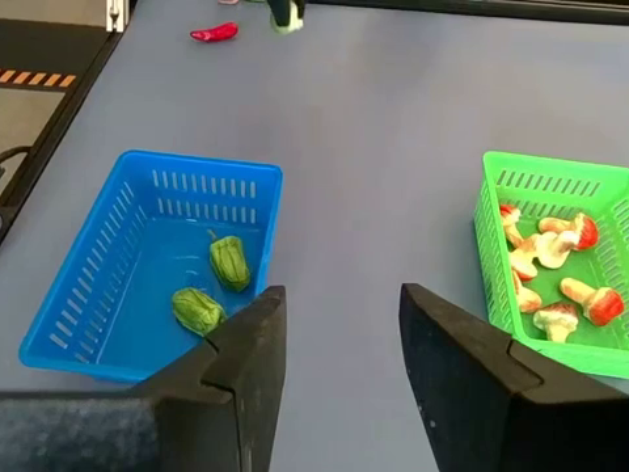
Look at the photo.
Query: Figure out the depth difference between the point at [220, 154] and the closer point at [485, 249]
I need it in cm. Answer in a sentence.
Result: The depth of the point at [220, 154] minus the depth of the point at [485, 249] comes out to 7.0 cm.
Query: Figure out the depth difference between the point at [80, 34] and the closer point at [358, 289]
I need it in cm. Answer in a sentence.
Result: The depth of the point at [80, 34] minus the depth of the point at [358, 289] comes out to 166.6 cm.
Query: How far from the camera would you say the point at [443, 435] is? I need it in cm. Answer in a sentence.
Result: The z-distance from the camera to the point at [443, 435] is 8.6 cm.
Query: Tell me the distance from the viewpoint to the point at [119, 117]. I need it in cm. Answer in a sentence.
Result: The z-distance from the camera to the point at [119, 117] is 39.8 cm.
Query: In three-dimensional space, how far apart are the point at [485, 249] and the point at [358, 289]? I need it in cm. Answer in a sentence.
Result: A straight line from the point at [485, 249] to the point at [358, 289] would be 9.5 cm long.
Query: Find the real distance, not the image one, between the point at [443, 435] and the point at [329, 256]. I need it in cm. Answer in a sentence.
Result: The vector from the point at [443, 435] to the point at [329, 256] has a length of 23.5 cm.
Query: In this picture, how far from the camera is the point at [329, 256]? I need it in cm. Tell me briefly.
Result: The point at [329, 256] sits 31.9 cm from the camera.
